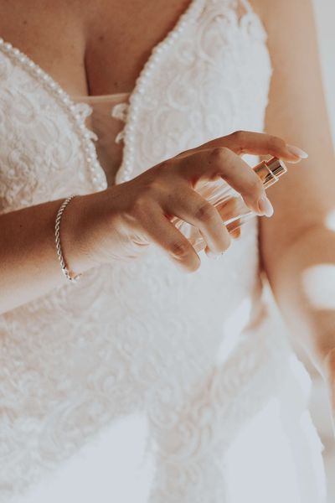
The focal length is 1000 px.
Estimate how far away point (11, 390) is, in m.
0.881
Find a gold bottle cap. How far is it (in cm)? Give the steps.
Pixel: (270, 171)
Endpoints: (260, 177), (283, 163)
Size in the image = sqrt((283 - 260)^2 + (177 - 163)^2) = 27 px
Real size: about 1.8 cm
Distance = focal length * real size / size in the image = 1000 * 1.8 / 27 = 66.7 cm
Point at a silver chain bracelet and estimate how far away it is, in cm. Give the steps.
Pixel: (58, 241)
Endpoints: (63, 201), (67, 278)
Size in the image = sqrt((67 - 63)^2 + (278 - 201)^2) = 77 px
Real size: about 6.0 cm
Distance = focal length * real size / size in the image = 1000 * 6.0 / 77 = 77.9 cm
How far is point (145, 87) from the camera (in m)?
0.884
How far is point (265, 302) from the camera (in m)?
0.964
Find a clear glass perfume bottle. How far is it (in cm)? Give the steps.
Pixel: (229, 200)
Endpoints: (183, 234), (282, 162)
Size in the image = sqrt((282 - 183)^2 + (234 - 162)^2) = 122 px
Real size: about 8.6 cm
Distance = focal length * real size / size in the image = 1000 * 8.6 / 122 = 70.5 cm
